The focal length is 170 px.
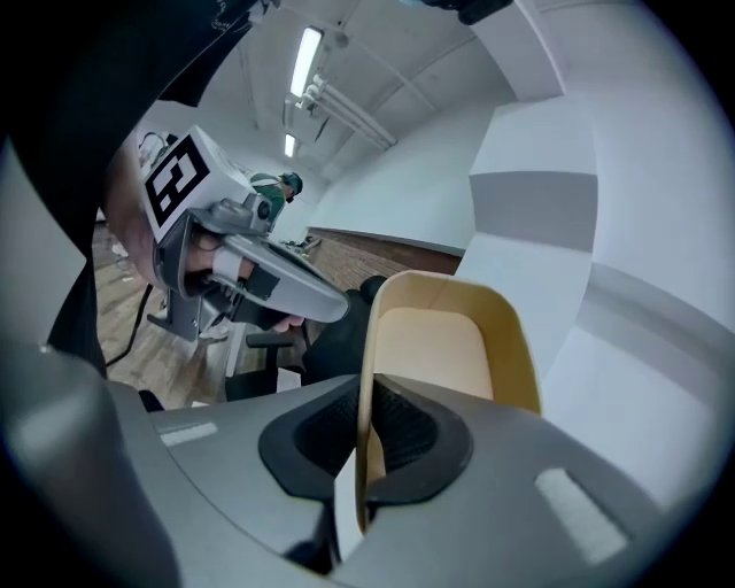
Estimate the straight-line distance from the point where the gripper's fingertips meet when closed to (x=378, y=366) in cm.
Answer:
2.9

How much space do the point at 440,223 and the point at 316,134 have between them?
3.479 metres

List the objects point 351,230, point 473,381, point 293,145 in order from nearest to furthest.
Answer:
1. point 473,381
2. point 351,230
3. point 293,145

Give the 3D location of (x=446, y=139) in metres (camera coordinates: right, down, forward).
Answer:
(0.593, -1.157, 1.015)

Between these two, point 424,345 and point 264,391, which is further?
point 264,391

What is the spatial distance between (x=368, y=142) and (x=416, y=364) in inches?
134.11

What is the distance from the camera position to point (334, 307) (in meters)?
0.124

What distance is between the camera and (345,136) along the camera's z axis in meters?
2.469

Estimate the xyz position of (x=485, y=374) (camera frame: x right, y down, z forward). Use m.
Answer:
(0.111, 0.082, 0.138)

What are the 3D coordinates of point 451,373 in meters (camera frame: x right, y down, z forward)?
(0.074, 0.075, 0.137)

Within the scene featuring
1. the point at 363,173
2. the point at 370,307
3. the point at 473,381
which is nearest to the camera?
the point at 473,381

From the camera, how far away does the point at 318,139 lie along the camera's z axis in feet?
9.200

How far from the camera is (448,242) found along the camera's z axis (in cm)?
73.3

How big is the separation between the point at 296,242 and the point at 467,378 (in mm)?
3498

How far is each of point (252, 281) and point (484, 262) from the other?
630mm

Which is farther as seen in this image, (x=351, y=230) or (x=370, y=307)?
(x=351, y=230)

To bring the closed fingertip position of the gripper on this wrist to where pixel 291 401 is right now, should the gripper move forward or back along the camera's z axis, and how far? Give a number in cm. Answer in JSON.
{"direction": "back", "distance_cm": 4.1}

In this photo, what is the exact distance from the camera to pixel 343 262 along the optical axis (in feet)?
6.476

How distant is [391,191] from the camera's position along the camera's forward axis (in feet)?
4.560

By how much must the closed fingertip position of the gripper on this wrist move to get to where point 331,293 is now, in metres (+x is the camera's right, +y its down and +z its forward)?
(-0.019, -0.050, 0.013)

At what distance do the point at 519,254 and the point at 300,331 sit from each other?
2342mm

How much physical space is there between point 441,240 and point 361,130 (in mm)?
2158

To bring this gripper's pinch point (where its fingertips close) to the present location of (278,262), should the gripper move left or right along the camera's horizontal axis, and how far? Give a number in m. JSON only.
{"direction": "left", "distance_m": 0.052}

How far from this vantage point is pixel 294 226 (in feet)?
15.748

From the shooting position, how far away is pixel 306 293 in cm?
11.2

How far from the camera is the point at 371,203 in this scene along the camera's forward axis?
63.59 inches

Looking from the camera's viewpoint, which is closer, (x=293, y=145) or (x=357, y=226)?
(x=357, y=226)
